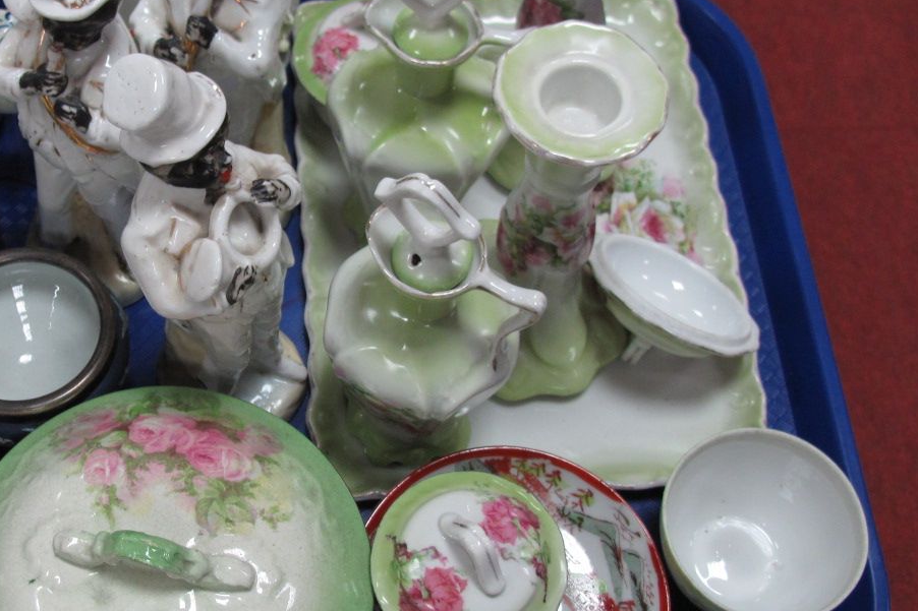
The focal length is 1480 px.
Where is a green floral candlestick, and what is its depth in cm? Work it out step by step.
Position in the image: (554, 196)
Edges: (550, 391), (582, 24)
Apparent span = sqrt((582 - 550)^2 + (391 - 24)^2) = 368 px
Actual span: about 12.7 cm
Depth = focal length * actual span / apparent span = 1480 * 12.7 / 368 = 51.1 cm
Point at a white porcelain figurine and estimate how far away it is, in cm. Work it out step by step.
Position in the image: (207, 234)
Edges: (148, 55), (262, 407)
Apparent span = sqrt((262 - 148)^2 + (407 - 55)^2) = 370 px
Actual span: about 11.7 cm
Depth = focal length * actual span / apparent span = 1480 * 11.7 / 370 = 46.8 cm
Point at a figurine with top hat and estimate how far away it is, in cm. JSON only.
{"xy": [66, 68], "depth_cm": 48.7}
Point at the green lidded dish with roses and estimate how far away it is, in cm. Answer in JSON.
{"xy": [161, 595], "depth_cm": 45.8}
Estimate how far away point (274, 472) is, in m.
0.485
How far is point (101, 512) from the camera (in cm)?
47.1
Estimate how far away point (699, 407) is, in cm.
58.0
